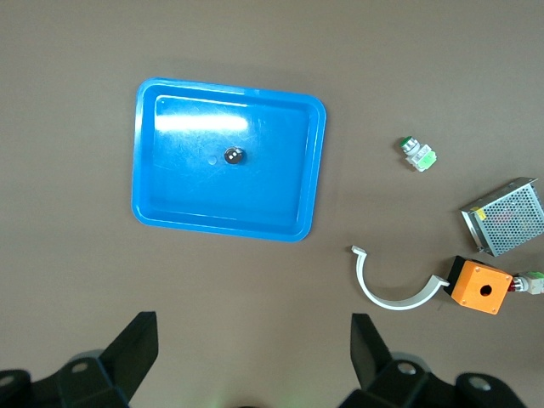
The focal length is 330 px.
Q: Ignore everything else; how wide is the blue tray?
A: About 33.1 cm across.
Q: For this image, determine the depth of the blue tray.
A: Around 62.2 cm.
